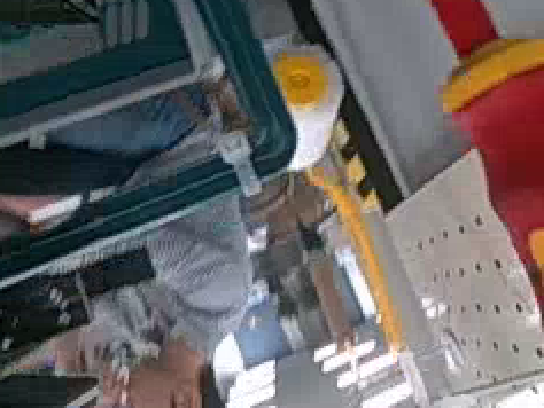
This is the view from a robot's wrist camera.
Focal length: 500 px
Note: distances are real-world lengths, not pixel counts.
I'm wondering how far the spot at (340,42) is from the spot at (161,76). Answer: About 26.4 cm apart.
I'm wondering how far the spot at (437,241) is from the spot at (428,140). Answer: About 8.5 cm apart.
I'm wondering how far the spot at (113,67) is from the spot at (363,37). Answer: About 24.0 cm apart.
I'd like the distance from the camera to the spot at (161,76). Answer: Maybe 30.8 cm.
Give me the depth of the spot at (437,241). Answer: Around 37.3 cm.
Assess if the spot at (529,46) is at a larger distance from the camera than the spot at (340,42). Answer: no
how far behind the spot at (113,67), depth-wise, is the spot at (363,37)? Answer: The spot at (363,37) is 14.5 cm farther back.
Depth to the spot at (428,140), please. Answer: The spot at (428,140) sits about 39.7 cm away.
